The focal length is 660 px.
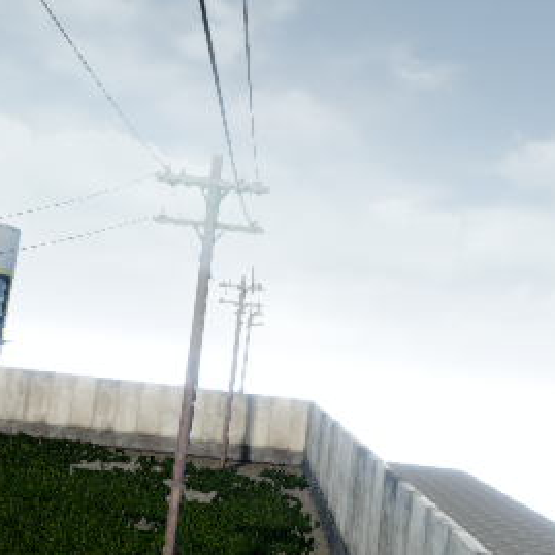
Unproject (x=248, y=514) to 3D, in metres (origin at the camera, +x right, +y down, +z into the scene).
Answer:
(-1.01, 8.54, 23.20)

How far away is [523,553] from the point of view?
23101 millimetres

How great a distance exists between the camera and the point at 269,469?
115 ft

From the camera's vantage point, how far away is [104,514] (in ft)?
68.9

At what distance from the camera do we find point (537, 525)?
28.3m

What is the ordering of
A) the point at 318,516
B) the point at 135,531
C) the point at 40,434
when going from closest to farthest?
1. the point at 135,531
2. the point at 318,516
3. the point at 40,434

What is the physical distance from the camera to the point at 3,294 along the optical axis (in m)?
45.1

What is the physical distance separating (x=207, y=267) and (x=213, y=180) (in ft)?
5.89

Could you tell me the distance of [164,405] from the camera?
1441 inches

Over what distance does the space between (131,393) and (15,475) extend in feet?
38.4

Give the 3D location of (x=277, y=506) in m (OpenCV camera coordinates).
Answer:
(0.02, 8.79, 24.74)

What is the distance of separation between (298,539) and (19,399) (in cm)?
2157

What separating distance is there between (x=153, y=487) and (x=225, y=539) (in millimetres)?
7934

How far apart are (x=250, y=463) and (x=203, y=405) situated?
13.7 feet

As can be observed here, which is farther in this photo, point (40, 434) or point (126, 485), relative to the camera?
point (40, 434)

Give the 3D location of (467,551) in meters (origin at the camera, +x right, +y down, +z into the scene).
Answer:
(2.43, 3.55, 8.29)

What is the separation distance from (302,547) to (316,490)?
6403 millimetres

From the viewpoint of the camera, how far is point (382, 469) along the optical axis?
1425 centimetres

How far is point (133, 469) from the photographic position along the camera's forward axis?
30302mm

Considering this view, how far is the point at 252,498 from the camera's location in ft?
84.4

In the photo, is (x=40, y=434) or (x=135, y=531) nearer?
(x=135, y=531)

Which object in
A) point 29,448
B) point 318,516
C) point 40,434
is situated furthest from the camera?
point 40,434
